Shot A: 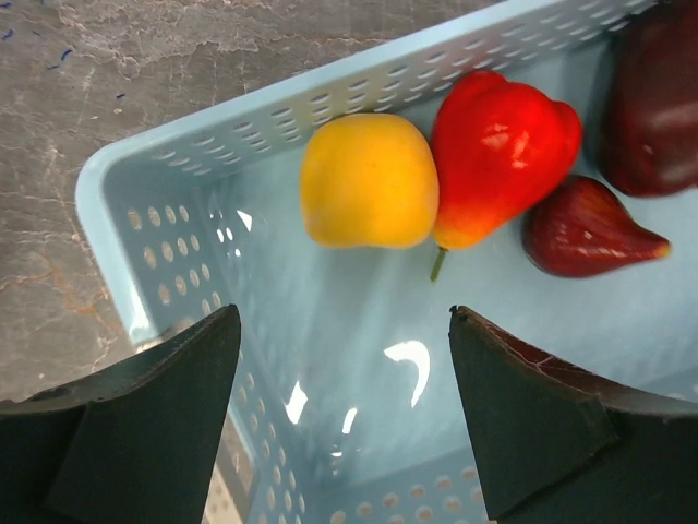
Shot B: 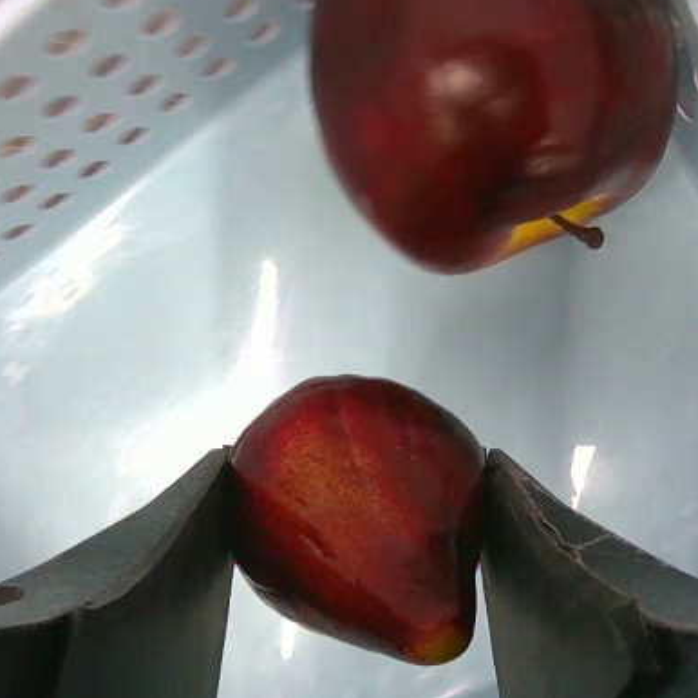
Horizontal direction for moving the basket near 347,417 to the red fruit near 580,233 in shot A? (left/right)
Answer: right
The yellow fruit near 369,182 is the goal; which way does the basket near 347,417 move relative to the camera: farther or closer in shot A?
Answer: closer
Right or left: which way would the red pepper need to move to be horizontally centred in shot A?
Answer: left
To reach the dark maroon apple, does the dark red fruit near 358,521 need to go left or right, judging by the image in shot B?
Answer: right
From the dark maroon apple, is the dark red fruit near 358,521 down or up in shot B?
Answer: down
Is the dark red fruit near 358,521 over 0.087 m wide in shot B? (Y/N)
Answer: N
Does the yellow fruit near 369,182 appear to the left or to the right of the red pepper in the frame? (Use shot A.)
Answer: left
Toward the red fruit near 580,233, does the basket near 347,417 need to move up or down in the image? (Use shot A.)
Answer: up
